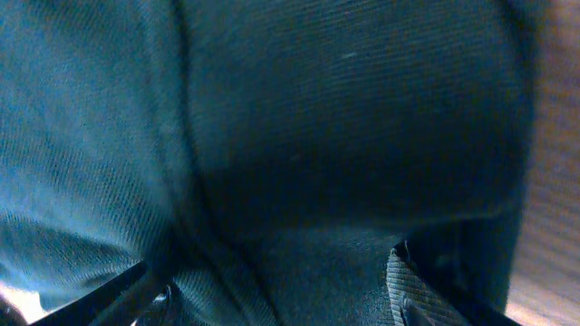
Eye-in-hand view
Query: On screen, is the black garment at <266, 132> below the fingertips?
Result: No.
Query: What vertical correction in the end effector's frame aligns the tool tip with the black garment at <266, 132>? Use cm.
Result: You'd move 4.1 cm up.
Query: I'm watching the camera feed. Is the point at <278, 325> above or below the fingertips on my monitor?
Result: In the shot, the point at <278, 325> is below the fingertips.
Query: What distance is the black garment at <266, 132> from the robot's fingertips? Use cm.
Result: The black garment at <266, 132> is 4.4 cm away.
